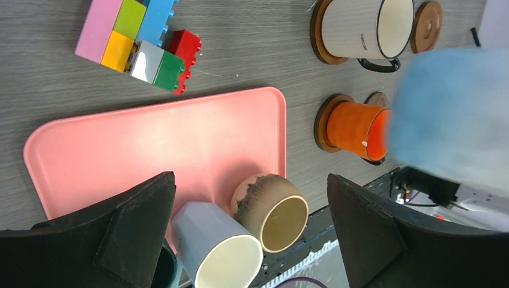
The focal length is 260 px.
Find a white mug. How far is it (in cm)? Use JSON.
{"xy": [366, 25], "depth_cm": 32.1}
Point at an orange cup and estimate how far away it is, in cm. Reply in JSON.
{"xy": [358, 123], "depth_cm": 40.3}
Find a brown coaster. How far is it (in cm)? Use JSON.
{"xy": [328, 58], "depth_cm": 41.1}
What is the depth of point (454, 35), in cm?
65.7
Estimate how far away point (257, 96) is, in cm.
36.6
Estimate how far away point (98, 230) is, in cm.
7.7
